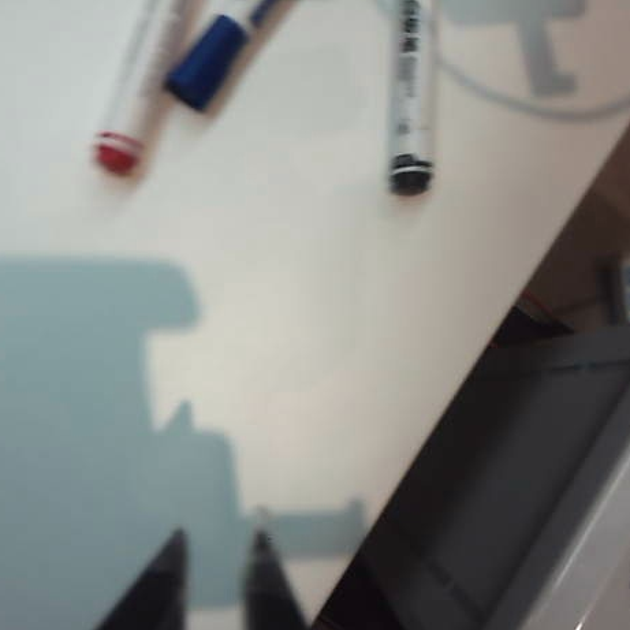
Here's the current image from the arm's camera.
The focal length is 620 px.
[request] Which way should the end effector shift to line up with the blue-capped marker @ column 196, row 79, left or right?
[reply] Left for the blue-capped marker.
[request] Using the camera on the wrist, should the hand be nudged up or down to point right at the blue-capped marker?
[reply] Up in the wrist-cam view.
[request] 0.24 metres forward along the gripper axis — would that still leave it short of the blue-capped marker? Answer yes or no.
[reply] no
